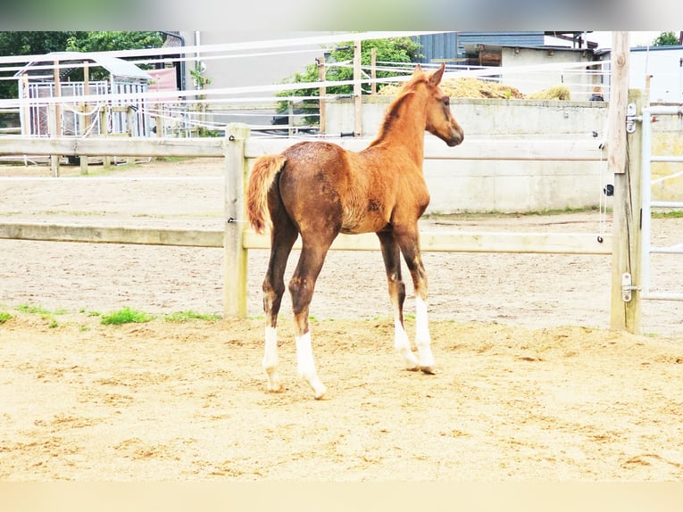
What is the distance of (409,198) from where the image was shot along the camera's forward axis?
450 cm

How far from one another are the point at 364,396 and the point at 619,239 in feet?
7.87

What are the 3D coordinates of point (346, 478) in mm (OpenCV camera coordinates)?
(18, 754, 2752)

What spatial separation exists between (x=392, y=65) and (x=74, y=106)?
7.43m

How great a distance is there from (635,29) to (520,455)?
9.06ft

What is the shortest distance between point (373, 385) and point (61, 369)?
6.11 feet

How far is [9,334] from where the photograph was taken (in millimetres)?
5697

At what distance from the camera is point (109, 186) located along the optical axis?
1402 centimetres

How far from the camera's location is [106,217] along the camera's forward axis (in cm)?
1151

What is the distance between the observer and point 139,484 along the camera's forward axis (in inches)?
22.4

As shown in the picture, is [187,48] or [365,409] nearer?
[365,409]

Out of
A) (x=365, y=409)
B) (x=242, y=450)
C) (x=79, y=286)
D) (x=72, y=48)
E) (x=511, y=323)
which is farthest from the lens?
(x=72, y=48)

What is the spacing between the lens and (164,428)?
3.50 metres

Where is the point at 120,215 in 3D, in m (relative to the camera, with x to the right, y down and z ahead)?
(-3.19, -0.59, 11.76)

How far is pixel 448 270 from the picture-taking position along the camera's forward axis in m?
8.61

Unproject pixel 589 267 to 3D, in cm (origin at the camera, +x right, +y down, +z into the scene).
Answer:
(270, 12, 884)

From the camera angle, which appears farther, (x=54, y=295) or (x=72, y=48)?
(x=72, y=48)

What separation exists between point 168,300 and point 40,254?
9.98 ft

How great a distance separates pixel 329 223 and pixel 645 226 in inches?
101

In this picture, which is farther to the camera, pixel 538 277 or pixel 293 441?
pixel 538 277

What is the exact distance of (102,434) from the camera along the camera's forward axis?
3.40m

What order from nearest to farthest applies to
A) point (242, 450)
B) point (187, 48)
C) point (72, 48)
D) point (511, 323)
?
point (242, 450) < point (511, 323) < point (187, 48) < point (72, 48)

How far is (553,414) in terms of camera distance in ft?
12.4
